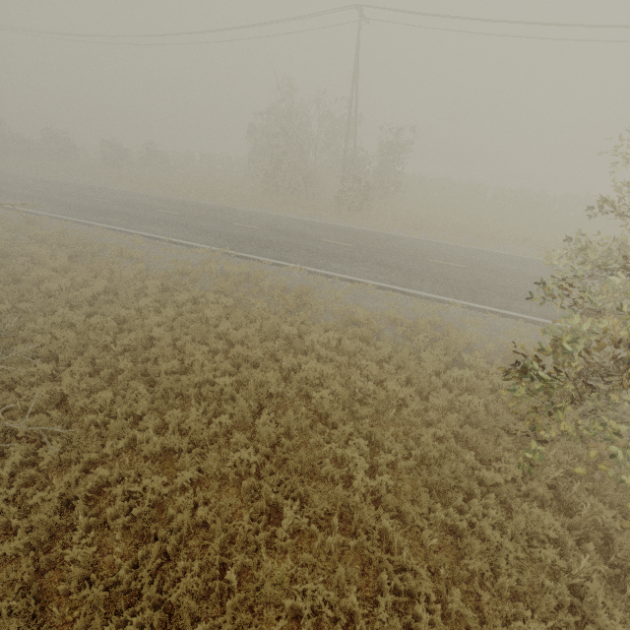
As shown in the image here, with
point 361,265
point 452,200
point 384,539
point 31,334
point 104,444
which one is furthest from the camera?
point 452,200

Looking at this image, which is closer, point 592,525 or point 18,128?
point 592,525

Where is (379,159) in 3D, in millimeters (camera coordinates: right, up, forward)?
(5008, 12043, 24469)

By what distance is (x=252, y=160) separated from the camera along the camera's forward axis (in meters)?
29.8

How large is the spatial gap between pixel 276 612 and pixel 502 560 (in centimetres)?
388

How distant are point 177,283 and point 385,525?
37.8 ft

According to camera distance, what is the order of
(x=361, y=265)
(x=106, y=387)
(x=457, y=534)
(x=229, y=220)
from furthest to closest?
(x=229, y=220)
(x=361, y=265)
(x=106, y=387)
(x=457, y=534)

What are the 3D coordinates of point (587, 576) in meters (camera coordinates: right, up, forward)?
(4.72, -4.53, 5.46)

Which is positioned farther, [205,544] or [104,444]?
[104,444]

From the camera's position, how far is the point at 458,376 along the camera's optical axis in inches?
355

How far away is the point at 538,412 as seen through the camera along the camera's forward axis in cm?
564

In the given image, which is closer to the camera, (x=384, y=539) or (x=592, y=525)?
(x=384, y=539)

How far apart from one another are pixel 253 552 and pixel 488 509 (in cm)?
444

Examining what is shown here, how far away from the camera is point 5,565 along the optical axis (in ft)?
17.1

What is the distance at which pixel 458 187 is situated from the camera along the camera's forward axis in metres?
30.5

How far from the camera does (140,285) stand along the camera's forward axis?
12.5 meters

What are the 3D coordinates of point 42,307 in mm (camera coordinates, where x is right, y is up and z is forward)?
(-9383, 255, 10859)

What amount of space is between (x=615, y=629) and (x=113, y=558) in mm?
8037

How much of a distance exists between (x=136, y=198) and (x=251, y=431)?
22813 millimetres

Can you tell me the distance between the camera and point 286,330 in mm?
10367

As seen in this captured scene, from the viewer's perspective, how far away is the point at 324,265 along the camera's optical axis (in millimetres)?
15055

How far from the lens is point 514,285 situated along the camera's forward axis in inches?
553
